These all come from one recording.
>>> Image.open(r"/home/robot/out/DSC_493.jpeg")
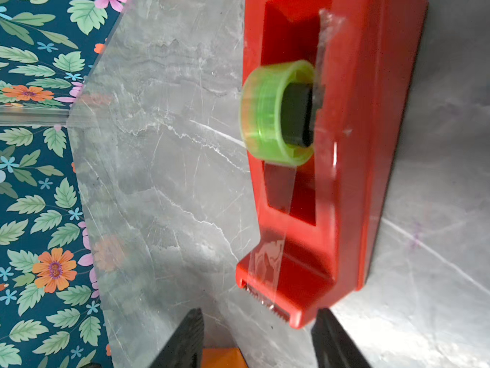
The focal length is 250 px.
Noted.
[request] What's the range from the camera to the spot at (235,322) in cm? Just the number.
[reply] 25.9
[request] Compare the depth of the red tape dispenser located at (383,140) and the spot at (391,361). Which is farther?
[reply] spot at (391,361)
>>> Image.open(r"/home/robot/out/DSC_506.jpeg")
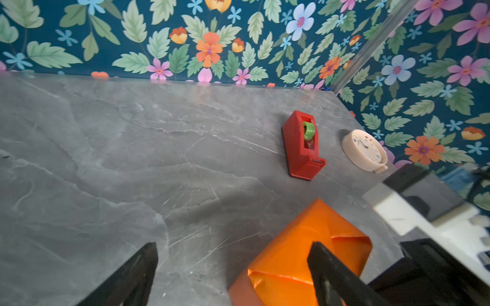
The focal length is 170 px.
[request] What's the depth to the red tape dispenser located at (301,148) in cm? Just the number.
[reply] 39.0
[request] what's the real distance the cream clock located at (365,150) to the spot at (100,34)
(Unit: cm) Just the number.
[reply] 71.9
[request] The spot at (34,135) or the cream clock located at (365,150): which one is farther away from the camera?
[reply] cream clock located at (365,150)
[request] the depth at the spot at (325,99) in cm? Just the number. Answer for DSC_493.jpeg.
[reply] 8.4
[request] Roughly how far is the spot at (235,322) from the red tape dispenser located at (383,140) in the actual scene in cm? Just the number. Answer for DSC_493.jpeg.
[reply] 22.7
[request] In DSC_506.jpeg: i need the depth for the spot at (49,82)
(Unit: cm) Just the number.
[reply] 33.9
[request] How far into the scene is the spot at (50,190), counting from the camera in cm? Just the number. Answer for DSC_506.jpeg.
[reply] 24.7
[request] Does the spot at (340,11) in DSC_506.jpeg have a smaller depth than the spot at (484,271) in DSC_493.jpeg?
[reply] no
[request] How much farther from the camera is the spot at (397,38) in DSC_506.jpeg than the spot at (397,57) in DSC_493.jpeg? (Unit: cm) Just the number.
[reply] 48.8
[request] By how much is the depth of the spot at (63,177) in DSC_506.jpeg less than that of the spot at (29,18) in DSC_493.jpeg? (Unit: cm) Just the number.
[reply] 12.0
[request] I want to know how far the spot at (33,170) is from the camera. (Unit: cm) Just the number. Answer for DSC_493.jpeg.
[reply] 68.1
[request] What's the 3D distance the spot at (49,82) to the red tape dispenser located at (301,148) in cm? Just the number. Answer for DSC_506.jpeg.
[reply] 53.7
